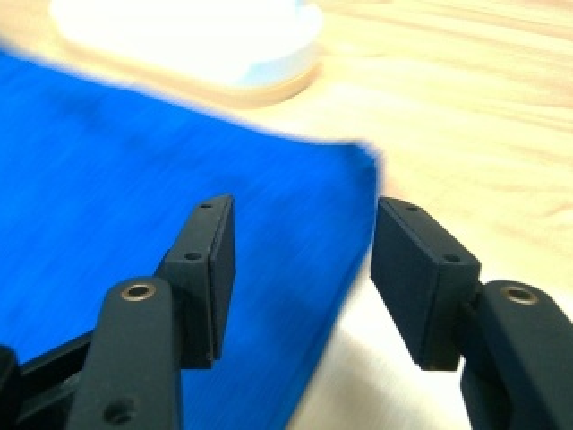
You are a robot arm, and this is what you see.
depth offset the spot at (299, 212) relative to the spot at (545, 323) = 94 millimeters
depth offset the cloth @ (74, 162) relative to the spot at (274, 223) = 24 millimeters
depth offset the spot at (36, 326) relative to the spot at (470, 391) = 62 millimeters
